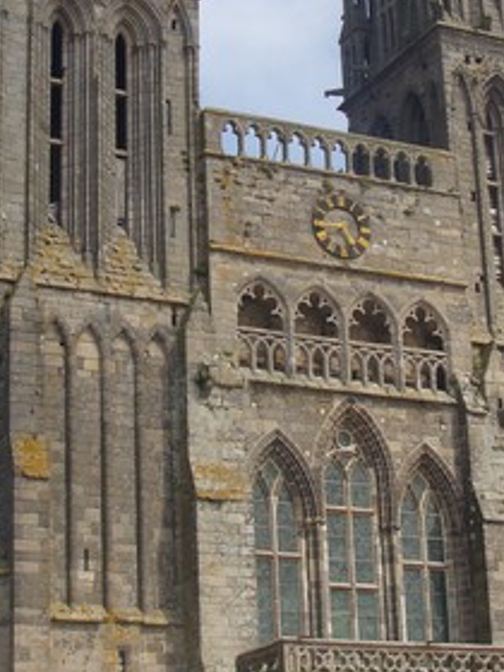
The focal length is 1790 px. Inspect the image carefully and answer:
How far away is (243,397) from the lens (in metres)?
36.8

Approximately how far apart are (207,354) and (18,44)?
7.80 m

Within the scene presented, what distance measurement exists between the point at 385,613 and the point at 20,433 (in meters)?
8.60

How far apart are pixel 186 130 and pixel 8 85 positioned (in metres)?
4.02

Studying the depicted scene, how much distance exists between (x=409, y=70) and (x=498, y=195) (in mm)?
4147

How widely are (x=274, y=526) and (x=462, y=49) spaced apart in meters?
13.5

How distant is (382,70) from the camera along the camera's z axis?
45.4 meters

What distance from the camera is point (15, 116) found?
37.3 meters

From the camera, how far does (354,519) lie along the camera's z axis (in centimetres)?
3756

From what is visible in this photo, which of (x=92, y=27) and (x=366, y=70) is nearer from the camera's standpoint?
(x=92, y=27)

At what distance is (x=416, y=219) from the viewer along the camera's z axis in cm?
4047

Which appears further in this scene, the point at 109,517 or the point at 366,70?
the point at 366,70

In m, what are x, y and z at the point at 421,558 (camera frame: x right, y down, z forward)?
(3.57, 4.68, 38.16)

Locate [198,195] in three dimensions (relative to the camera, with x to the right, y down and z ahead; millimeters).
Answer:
(-1159, -3016, 38435)

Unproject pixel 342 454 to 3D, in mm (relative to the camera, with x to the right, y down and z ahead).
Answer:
(1890, 2487, 37844)

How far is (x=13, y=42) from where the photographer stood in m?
37.8

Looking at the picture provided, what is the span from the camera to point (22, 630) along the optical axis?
33.0 metres

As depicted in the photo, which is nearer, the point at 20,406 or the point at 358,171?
the point at 20,406

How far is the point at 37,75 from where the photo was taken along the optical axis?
37.8m

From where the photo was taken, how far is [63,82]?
3845 cm

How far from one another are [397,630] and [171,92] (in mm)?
12432
